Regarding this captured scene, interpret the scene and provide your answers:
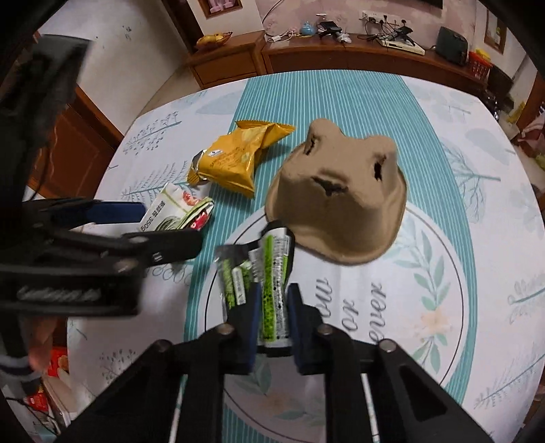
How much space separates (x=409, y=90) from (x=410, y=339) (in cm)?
28.4

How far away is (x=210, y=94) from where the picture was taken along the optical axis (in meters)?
0.251

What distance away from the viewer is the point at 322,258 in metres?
0.136

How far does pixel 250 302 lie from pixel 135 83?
2.566 m

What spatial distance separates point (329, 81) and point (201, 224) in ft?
0.771

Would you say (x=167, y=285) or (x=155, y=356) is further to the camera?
(x=167, y=285)

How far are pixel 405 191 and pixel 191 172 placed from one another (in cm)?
18.4

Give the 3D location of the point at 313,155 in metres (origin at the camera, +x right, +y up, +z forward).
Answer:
(0.024, 0.046, 0.114)

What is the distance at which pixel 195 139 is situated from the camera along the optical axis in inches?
8.38

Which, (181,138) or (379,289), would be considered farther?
(181,138)

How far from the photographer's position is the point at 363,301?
4.70 inches

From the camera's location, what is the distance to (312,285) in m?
0.131

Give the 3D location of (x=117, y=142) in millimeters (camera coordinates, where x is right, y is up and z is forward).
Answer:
(-1505, 890, 1446)

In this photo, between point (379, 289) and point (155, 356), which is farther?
point (379, 289)

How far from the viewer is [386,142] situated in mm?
108

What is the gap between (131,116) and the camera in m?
1.528

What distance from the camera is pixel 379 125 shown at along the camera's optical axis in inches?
6.52

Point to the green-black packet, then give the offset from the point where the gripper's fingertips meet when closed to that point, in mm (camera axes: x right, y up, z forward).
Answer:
[273, 283], offset (-1, 10, -17)
